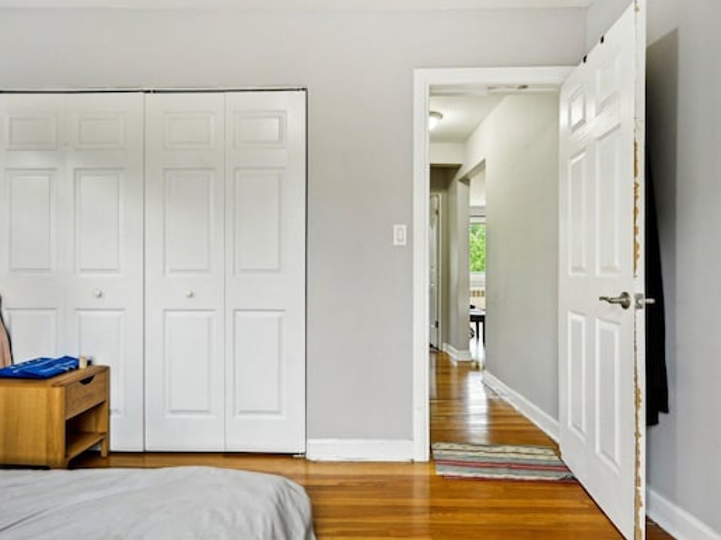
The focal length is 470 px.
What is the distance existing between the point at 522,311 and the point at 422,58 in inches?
78.2

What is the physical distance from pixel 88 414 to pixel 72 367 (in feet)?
1.03

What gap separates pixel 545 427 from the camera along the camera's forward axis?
310 cm

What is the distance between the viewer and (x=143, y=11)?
8.15 ft

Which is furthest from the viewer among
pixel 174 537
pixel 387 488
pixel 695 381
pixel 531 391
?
pixel 531 391

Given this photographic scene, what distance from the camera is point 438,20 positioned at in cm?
258

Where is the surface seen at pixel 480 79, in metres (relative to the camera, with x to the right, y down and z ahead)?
(0.65, -1.04, 2.58)

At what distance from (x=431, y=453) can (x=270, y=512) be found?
5.57 feet

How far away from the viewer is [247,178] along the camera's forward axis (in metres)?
2.52

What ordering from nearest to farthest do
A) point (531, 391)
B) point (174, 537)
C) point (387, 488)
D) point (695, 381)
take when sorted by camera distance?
1. point (174, 537)
2. point (695, 381)
3. point (387, 488)
4. point (531, 391)

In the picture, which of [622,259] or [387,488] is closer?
[622,259]

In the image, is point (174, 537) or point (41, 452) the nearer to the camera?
point (174, 537)

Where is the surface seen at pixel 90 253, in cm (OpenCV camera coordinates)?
(-149, -9, 249)

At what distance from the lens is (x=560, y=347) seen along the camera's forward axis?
2.54 m

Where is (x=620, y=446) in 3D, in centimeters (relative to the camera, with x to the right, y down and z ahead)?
(100, 68, 190)

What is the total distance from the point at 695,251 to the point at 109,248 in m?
2.70

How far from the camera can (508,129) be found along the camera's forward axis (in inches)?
155

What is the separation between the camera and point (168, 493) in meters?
1.13

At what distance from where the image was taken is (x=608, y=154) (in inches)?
79.0

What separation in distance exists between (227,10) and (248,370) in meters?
1.97

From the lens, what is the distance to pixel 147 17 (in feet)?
8.17

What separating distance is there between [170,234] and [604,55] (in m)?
2.23
